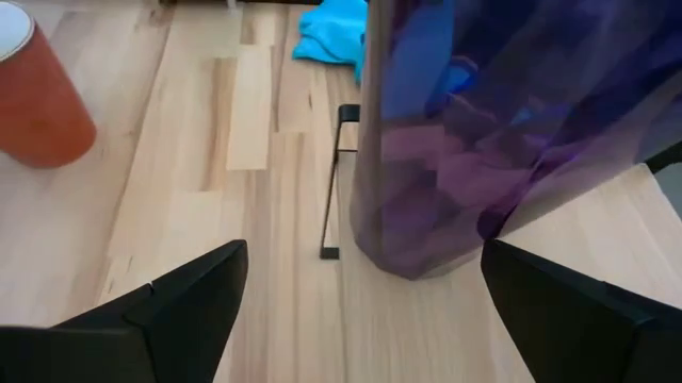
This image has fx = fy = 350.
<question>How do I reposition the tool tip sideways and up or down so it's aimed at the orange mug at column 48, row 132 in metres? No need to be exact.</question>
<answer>0.27 metres to the left and 0.00 metres up.</answer>
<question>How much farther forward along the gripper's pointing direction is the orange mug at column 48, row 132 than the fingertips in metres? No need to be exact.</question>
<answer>Around 0.21 metres.</answer>
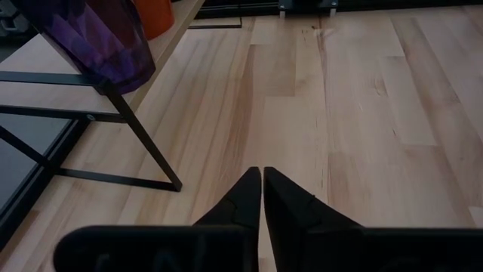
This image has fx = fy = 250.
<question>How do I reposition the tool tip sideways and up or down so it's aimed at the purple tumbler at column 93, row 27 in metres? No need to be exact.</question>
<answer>0.12 metres to the left and 0.07 metres up.</answer>
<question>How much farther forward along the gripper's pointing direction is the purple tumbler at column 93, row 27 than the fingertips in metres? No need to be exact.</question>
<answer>Around 0.10 metres.</answer>
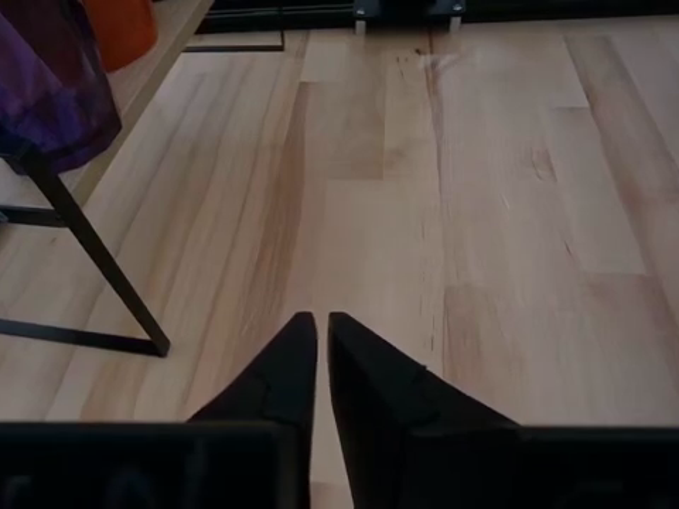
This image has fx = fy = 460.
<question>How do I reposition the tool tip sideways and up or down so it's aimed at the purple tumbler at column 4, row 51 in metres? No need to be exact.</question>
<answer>0.12 metres to the left and 0.07 metres up.</answer>
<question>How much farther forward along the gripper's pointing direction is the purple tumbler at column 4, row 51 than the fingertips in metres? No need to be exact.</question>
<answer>Around 0.10 metres.</answer>
